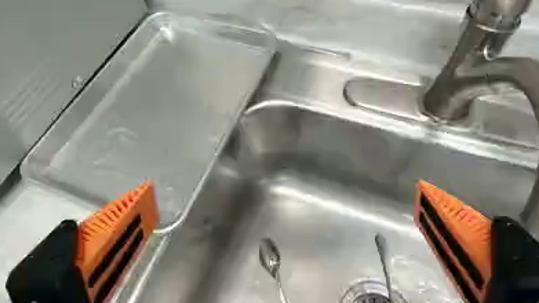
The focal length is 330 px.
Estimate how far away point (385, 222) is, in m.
0.55
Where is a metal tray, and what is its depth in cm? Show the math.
Position in the image: (155, 117)
Endpoints: (94, 204), (198, 19)
Size in the image = √((198 − 94)² + (204 − 19)²) = 212 px
Real size ≈ 31.8 cm
Depth = focal length × real size ÷ size in the image = 330 × 31.8 ÷ 212 = 49.5 cm
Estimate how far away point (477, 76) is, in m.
0.31
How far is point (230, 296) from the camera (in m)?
0.52
